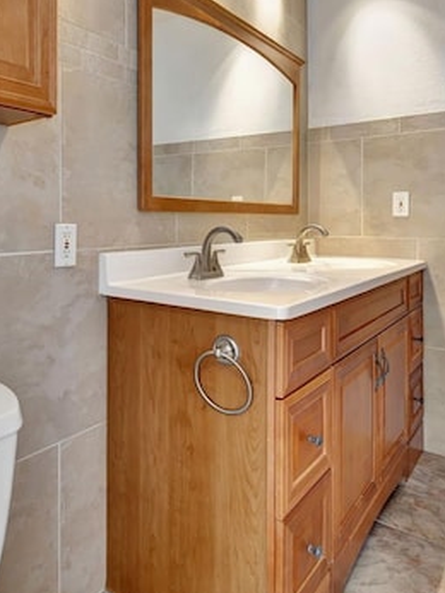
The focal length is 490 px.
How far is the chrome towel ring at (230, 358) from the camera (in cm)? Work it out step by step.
Opposite edges: (223, 334), (223, 415)
Actual span ≈ 18.7 cm
Span in the image = 415 - 334 = 81 px
Depth = focal length · actual span / span in the image = 490 · 18.7 / 81 = 113.1 cm
